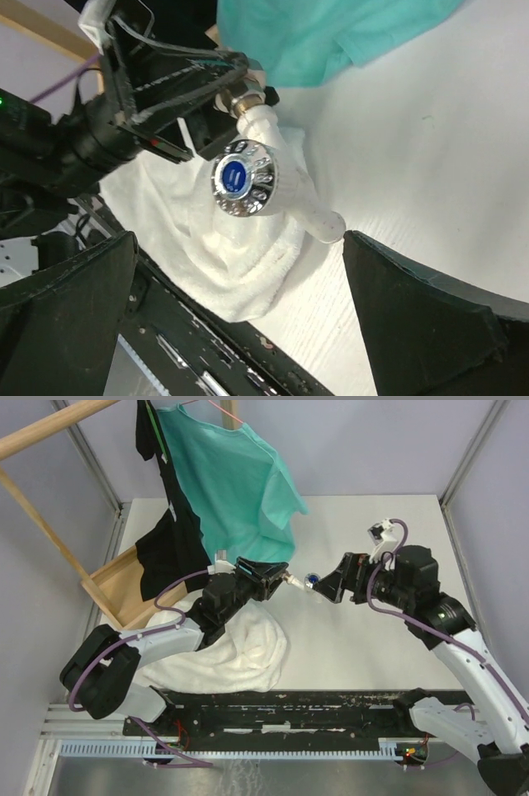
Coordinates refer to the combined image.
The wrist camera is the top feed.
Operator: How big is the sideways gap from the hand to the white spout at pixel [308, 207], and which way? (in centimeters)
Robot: right 3.8
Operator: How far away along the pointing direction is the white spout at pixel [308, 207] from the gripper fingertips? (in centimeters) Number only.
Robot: 4.1
